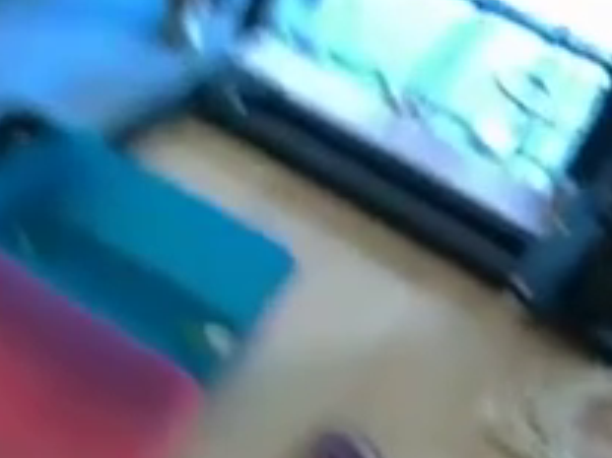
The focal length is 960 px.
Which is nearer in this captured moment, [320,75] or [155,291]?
[155,291]

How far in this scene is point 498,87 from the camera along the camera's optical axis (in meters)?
3.058

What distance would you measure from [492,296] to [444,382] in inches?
4.70

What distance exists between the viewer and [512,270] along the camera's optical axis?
2.491 feet

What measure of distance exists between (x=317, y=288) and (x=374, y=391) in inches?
3.96

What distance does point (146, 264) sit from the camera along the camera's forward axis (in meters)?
0.655

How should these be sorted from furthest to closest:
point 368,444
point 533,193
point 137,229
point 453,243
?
point 533,193 → point 453,243 → point 137,229 → point 368,444

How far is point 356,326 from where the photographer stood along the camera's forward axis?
677mm

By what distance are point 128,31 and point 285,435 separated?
7.690 ft

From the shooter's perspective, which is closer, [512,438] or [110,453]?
[110,453]

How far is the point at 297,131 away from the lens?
0.841m

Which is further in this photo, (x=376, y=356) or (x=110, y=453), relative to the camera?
(x=376, y=356)

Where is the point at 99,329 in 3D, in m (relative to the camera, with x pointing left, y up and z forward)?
(0.115, -0.056, 0.526)

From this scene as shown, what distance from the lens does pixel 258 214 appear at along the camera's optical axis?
2.454 feet

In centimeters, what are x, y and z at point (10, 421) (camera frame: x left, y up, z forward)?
(16.5, -10.7, 52.0)

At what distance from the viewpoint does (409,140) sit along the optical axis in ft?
2.820

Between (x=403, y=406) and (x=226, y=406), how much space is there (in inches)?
4.86

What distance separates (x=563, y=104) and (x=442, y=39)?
0.445m

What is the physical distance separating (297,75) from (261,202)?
17.9 cm

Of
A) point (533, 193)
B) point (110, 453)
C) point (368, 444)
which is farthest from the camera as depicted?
point (533, 193)

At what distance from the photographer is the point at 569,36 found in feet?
11.541

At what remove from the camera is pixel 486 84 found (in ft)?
10.025

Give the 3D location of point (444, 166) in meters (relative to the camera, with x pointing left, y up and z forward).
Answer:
(-0.119, 0.051, 0.847)
